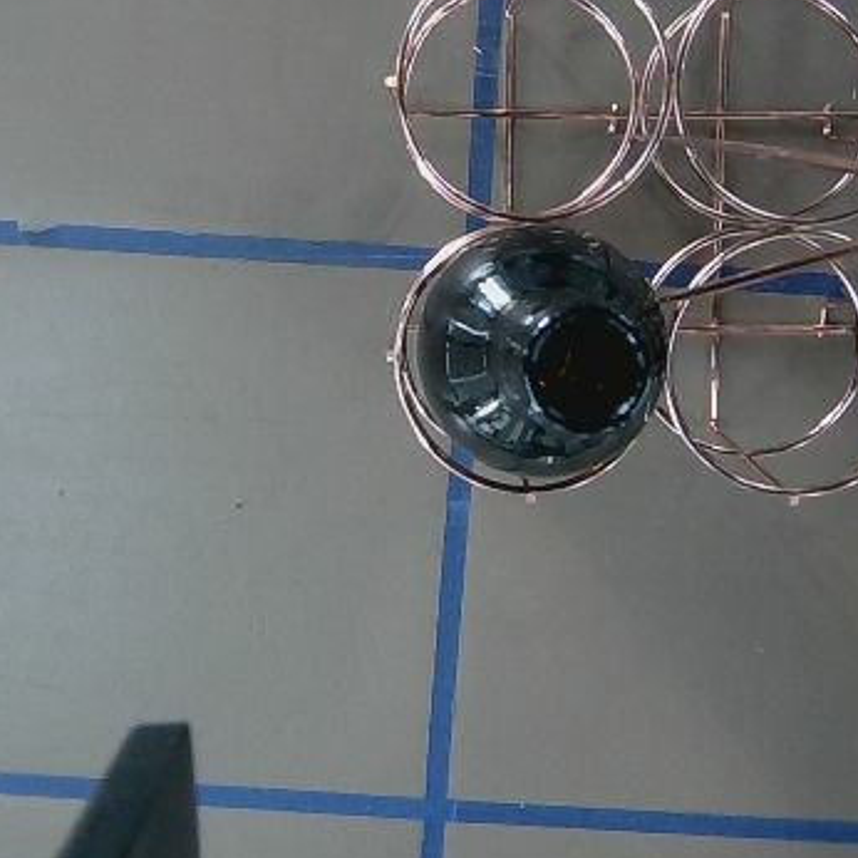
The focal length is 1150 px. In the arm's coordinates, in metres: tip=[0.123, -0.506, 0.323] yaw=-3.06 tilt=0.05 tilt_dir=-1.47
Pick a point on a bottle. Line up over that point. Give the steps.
Bottle: pixel (541, 331)
Spot straight below the gripper: (484, 424)
Offset right in the image ≈ 0.005 m
Offset up in the image ≈ 0.053 m
Image right, in the arm's axes = (cos(yaw), sin(yaw)) = (cos(-3.06), sin(-3.06)) = (-0.997, -0.082)
Image up, in the arm's axes = (-sin(yaw), cos(yaw)) = (0.082, -0.997)
Move = offset right · image right + offset up · image up = 0.005 · (-0.997, -0.082) + 0.053 · (0.082, -0.997) = (-0.001, -0.053) m
Goal = tip + move = (0.123, -0.506) + (-0.001, -0.053) = (0.122, -0.559) m
Length of the move = √((-0.001)² + (-0.053)²) = 0.053 m
Lined up to begin with (within 0.02 m)? 0.053 ≥ 0.02, so no
